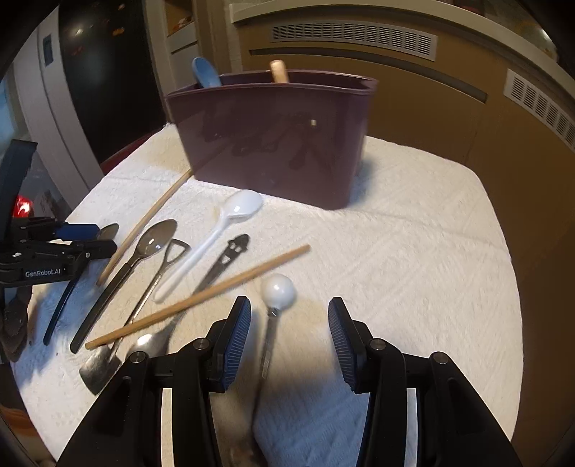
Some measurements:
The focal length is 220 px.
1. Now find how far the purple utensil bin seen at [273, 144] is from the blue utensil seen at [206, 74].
Roughly 131 millimeters.
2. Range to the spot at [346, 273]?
Roughly 151 millimeters.
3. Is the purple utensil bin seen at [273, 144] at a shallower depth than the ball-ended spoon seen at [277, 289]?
Nope.
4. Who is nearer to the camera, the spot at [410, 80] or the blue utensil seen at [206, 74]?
The blue utensil seen at [206, 74].
